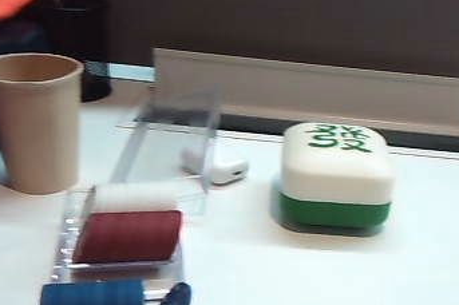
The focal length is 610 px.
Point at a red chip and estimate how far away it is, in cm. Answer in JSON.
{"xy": [114, 237], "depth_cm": 37.9}
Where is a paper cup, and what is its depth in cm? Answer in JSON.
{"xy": [30, 87], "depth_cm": 43.2}
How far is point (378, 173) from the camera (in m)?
0.447
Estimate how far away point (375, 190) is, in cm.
44.8
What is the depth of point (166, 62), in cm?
69.6
